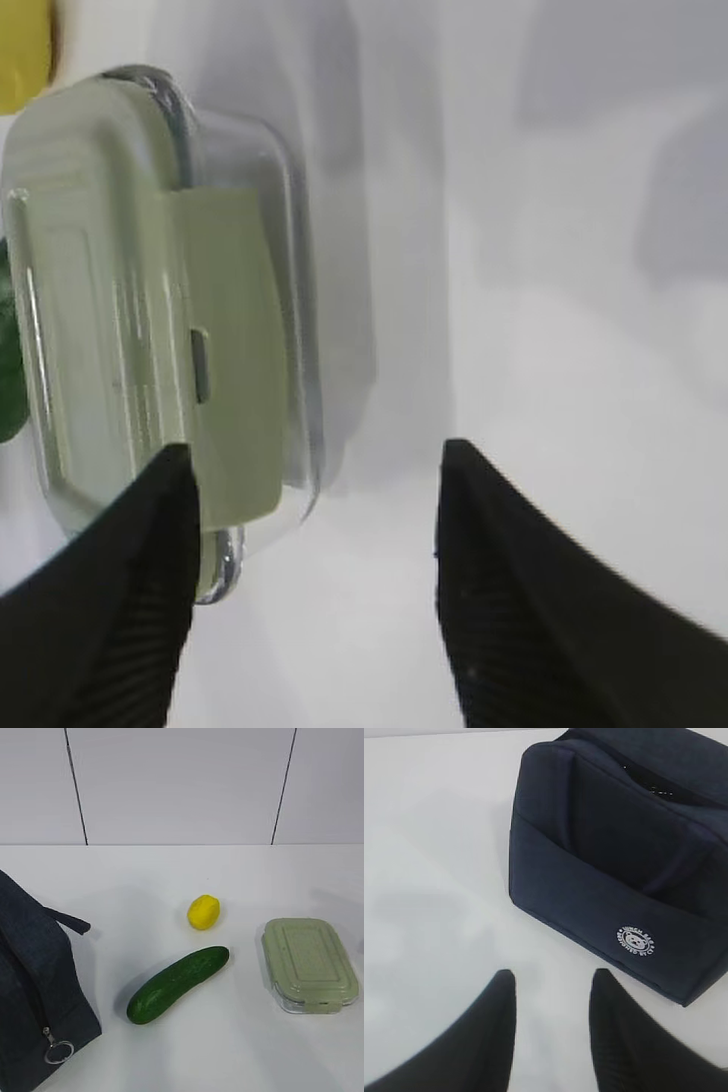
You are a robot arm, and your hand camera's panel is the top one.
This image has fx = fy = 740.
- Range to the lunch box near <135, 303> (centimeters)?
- About 17.5 cm
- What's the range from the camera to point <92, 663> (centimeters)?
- About 6.6 cm
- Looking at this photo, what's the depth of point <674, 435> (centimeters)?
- About 15.0 cm
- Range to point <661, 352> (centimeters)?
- About 14.8 cm
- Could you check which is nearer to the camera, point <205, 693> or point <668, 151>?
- Point <668, 151>
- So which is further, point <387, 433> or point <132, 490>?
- Point <387, 433>
